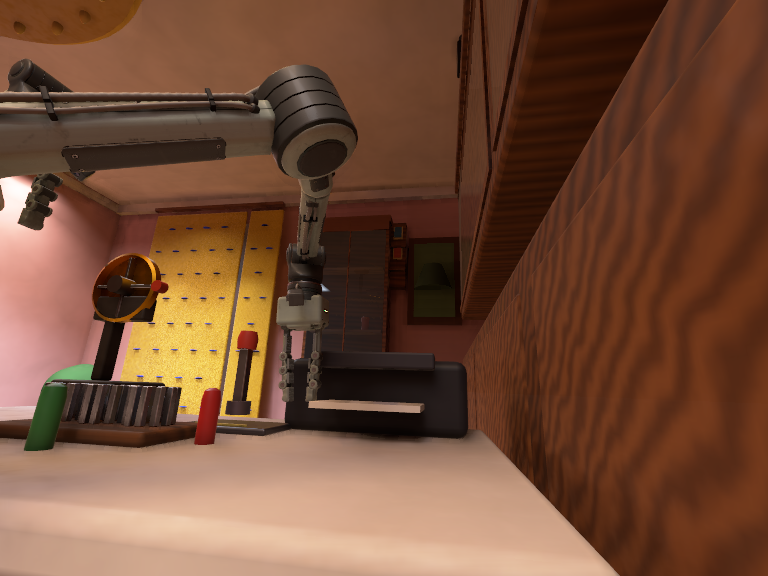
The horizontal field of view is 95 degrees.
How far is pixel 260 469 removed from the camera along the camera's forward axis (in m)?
0.360

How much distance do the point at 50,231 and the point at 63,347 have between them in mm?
1180

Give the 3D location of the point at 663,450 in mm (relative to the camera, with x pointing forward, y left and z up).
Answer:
(226, -179, -104)

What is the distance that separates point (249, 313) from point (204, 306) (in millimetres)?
509

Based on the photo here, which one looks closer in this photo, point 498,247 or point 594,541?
point 594,541

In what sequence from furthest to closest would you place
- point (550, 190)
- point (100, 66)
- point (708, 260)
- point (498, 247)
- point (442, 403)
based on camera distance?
point (100, 66) > point (498, 247) > point (550, 190) > point (442, 403) > point (708, 260)

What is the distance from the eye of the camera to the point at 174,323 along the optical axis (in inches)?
140.55

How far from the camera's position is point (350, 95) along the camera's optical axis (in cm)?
255.8

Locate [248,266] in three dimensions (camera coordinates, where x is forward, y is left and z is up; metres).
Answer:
(3.614, 1.387, 0.220)

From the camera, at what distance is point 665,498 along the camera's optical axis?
0.735ft

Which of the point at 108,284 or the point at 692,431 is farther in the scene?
the point at 108,284

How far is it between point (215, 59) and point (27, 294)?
9.562 ft

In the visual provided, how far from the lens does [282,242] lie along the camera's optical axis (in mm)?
3813

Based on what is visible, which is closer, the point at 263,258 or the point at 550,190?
the point at 550,190

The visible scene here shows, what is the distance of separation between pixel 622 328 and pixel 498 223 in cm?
98.3

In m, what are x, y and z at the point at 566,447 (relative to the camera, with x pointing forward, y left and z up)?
(0.406, -0.210, -0.183)

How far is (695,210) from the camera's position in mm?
194

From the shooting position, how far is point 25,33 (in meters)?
1.404

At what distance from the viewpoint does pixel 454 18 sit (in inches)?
78.91

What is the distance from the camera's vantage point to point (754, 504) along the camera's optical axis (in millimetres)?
159

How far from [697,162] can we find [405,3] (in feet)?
7.530

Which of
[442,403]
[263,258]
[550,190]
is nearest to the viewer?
[442,403]

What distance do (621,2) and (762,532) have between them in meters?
0.664
